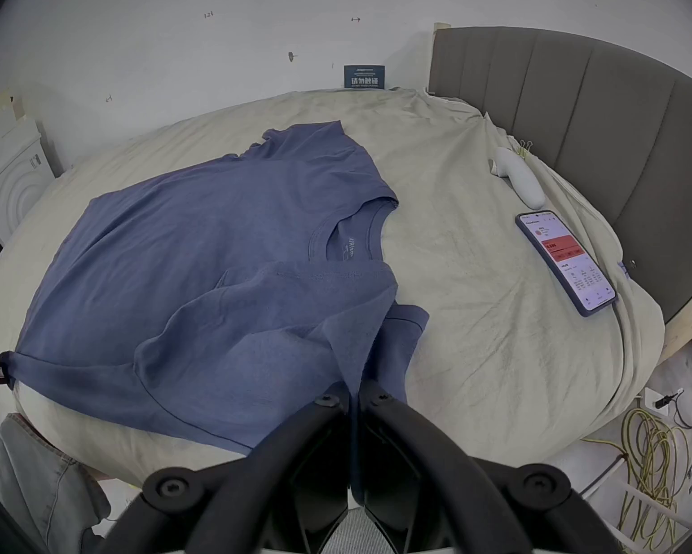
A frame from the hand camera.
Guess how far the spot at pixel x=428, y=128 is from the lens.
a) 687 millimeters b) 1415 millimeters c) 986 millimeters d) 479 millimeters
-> d
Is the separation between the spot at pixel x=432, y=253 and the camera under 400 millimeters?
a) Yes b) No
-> a
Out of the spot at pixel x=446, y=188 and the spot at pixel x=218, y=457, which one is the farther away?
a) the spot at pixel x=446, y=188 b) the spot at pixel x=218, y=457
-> a
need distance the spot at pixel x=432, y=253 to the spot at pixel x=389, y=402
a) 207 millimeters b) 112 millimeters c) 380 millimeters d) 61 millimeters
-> a
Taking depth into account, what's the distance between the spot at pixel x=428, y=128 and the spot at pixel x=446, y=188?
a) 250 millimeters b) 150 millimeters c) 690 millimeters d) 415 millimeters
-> a
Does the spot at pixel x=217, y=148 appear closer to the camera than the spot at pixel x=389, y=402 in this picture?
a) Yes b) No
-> b
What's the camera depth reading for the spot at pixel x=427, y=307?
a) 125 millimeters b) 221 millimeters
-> b
